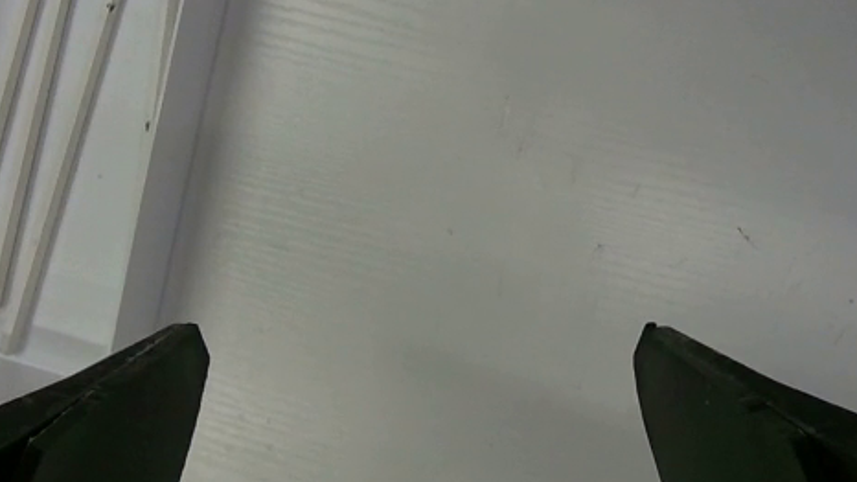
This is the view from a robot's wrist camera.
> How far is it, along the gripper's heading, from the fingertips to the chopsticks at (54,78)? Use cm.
15.1 centimeters
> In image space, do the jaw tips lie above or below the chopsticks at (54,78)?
below
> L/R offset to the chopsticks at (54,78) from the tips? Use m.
0.143 meters left
